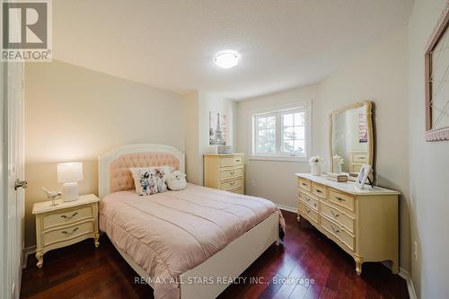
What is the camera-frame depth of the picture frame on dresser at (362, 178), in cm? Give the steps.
Edge pixels: (367, 164), (358, 188)
Real size across the line of sight ≈ 28.6 cm
Apparent size = sqrt((367 - 358)^2 + (188 - 164)^2) = 26 px
Focal length ≈ 170 px
Depth = focal length * real size / apparent size = 170 * 28.6 / 26 = 187.0 cm
